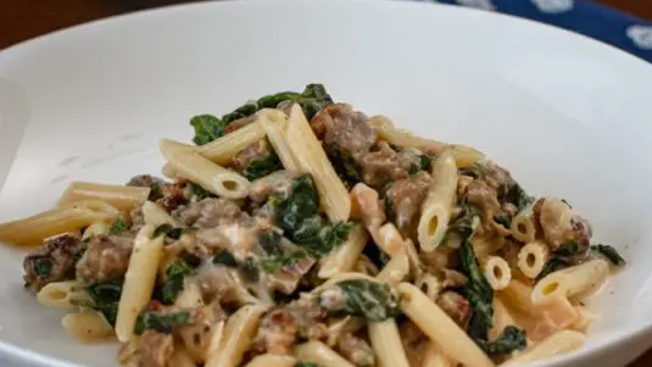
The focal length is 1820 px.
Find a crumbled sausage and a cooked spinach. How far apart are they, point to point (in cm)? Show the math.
Crumbled sausage: pixel (211, 212), depth: about 65.4 cm
Cooked spinach: pixel (477, 294), depth: about 65.0 cm
Offset across the image: about 10.0 cm
Depth offset = 65.4 - 65.0 = 0.4 cm
Distance = sqrt(offset across the image^2 + depth offset^2) = sqrt(10.0^2 + 0.4^2) = 10.0 cm
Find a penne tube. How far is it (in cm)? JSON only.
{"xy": [138, 281], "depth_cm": 63.3}
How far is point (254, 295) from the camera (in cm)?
63.2
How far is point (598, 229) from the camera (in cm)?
71.7
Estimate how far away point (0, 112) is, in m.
0.762
